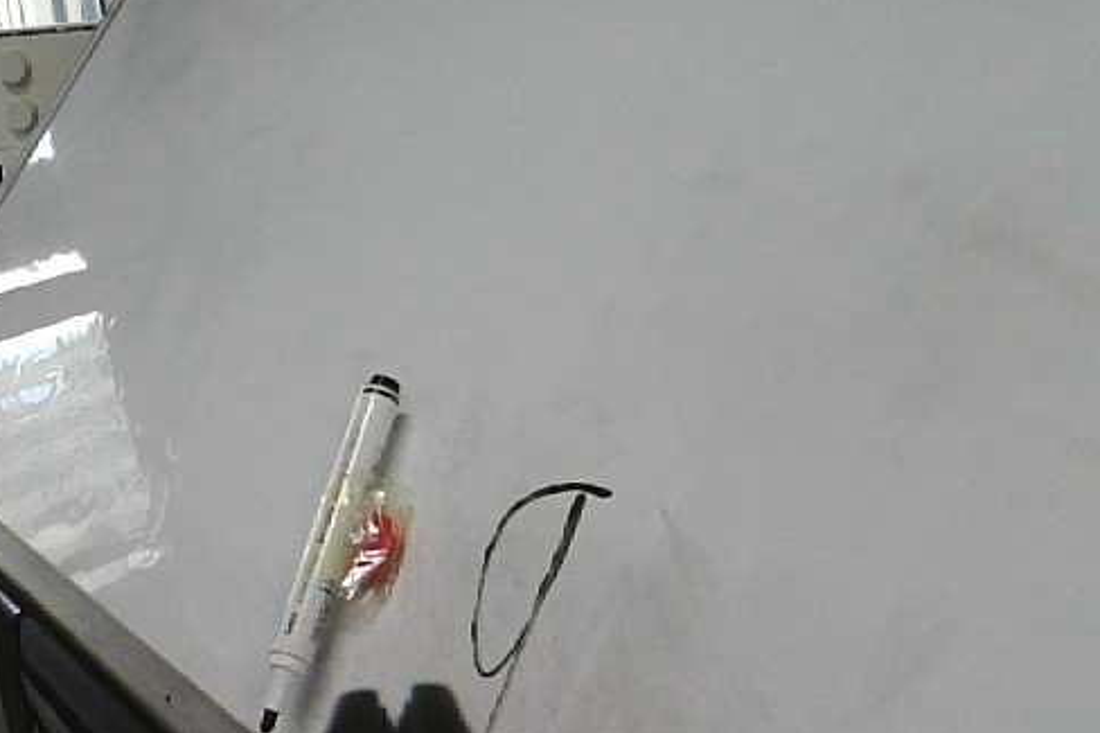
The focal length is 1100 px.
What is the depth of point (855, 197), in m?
0.331
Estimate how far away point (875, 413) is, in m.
0.297
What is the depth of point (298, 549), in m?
0.436
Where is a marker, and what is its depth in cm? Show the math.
Position in the image: (368, 434)
Edge pixels: (267, 731), (387, 376)
Span in the image = sqrt((387 - 267)^2 + (731 - 376)^2) = 375 px
Real span: about 13.7 cm
Distance = focal length * real span / span in the image = 1100 * 13.7 / 375 = 40.2 cm
